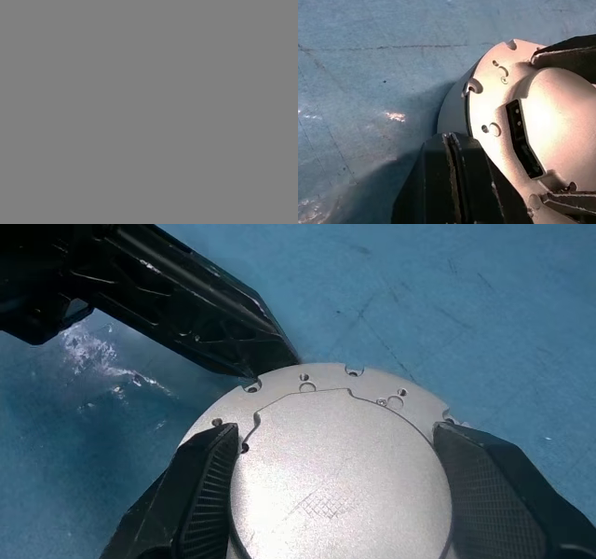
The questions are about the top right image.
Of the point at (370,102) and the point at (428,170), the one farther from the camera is the point at (370,102).
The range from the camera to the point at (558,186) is 10.9 cm.
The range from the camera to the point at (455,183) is 7.1 cm.
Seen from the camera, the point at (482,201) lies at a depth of 6.6 cm.
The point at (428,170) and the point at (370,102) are 6.2 cm apart.
